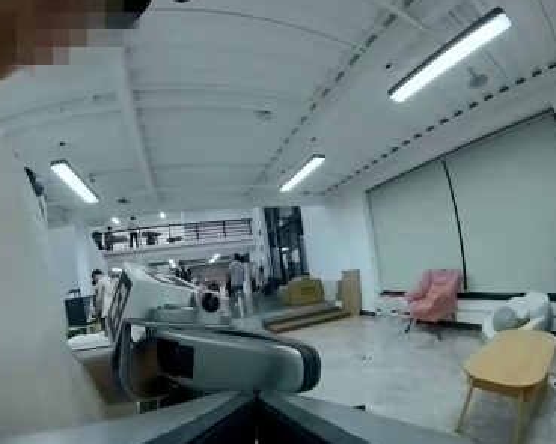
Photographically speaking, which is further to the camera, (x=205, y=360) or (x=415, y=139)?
(x=415, y=139)

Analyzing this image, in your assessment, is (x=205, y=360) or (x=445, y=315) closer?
(x=205, y=360)

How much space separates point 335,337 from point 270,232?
8.920 ft

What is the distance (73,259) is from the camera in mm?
3356

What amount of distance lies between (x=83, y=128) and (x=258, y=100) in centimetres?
182.7

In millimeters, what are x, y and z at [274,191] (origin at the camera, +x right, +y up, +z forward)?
(-60, 633, 4874)

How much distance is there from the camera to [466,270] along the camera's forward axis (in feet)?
9.516

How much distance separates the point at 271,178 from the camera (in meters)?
4.061

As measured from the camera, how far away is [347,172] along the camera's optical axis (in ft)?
15.080

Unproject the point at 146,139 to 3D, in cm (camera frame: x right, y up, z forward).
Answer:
(-148.9, 103.9, 245.6)

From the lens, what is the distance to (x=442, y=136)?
3109 millimetres

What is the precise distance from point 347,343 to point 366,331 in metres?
0.660

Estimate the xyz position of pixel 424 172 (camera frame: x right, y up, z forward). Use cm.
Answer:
(241.9, 91.7, 361.1)

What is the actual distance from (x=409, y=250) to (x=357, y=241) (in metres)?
1.174

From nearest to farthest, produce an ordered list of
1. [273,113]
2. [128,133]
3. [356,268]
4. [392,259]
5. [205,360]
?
[205,360]
[128,133]
[273,113]
[392,259]
[356,268]

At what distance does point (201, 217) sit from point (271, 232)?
1.606m

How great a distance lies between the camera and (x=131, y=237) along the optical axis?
4151 millimetres

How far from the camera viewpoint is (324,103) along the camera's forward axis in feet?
8.009

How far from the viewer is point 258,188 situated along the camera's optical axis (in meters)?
4.706

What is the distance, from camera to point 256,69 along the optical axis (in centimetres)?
197.5

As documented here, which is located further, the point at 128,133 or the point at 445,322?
the point at 445,322

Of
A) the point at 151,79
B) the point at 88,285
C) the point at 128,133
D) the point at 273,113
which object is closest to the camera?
the point at 151,79

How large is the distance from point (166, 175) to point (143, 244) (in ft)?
6.003
